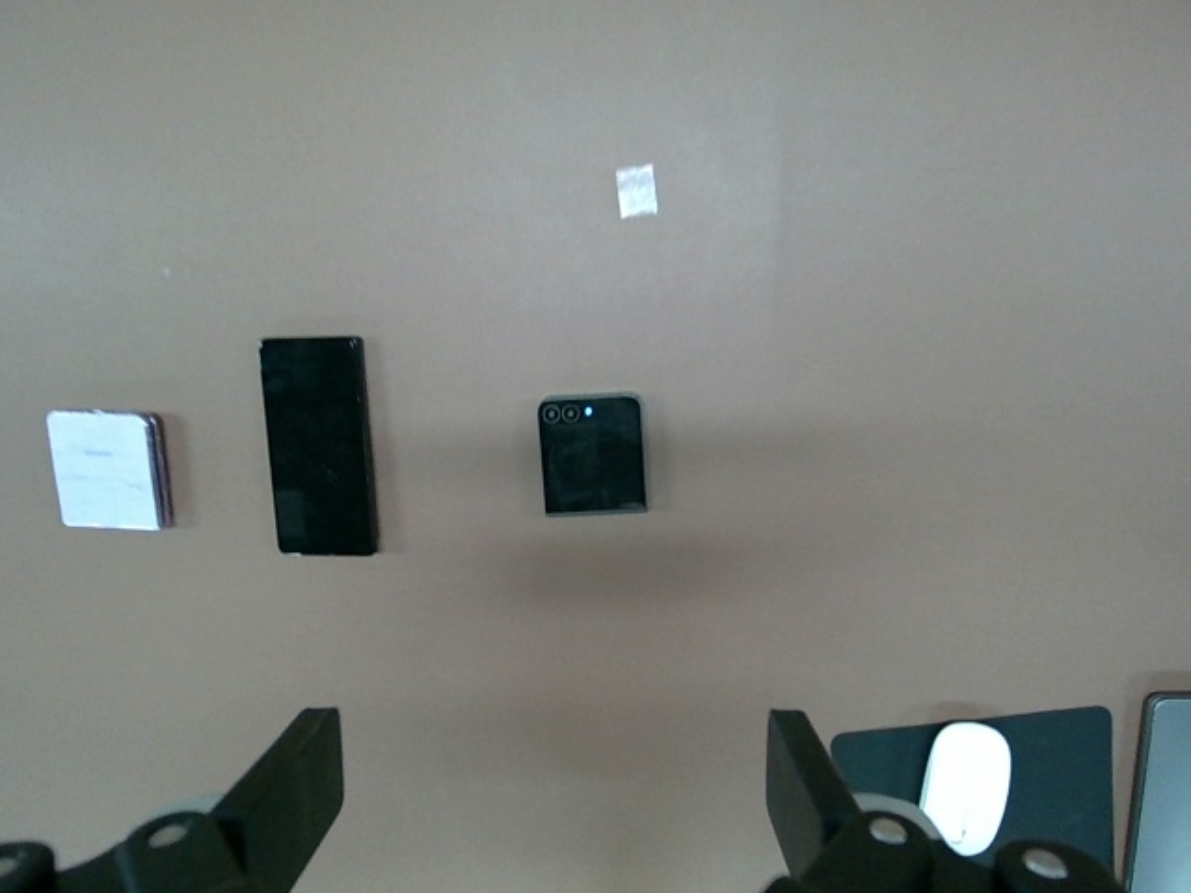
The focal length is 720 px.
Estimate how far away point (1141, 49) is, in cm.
43.7
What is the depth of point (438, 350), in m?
0.49
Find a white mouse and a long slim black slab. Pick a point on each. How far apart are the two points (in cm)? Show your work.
White mouse: at (966, 787), depth: about 52.1 cm
Long slim black slab: at (322, 447), depth: about 50.5 cm
Offset in the image plane: about 52.4 cm
Depth offset = 52.1 - 50.5 = 1.6 cm
Straight-line distance = sqrt(offset in the image plane^2 + depth offset^2) = sqrt(52.4^2 + 1.6^2) = 52.4 cm
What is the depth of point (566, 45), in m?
0.45
